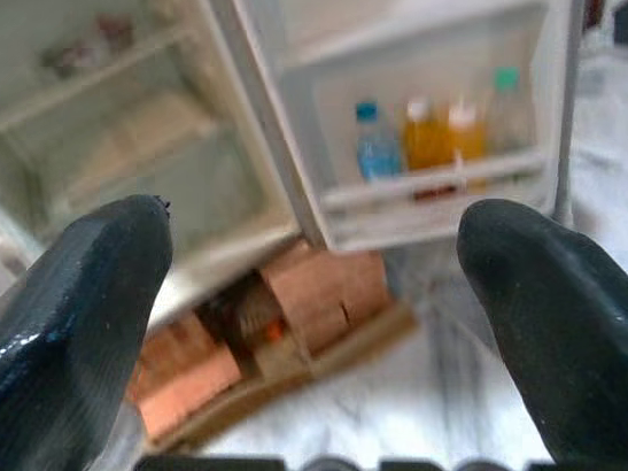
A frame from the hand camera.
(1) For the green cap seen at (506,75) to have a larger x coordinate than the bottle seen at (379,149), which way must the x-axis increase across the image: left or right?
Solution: Right
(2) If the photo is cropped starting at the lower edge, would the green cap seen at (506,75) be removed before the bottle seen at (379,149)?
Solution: No
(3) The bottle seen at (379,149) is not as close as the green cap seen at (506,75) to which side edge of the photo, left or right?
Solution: Right
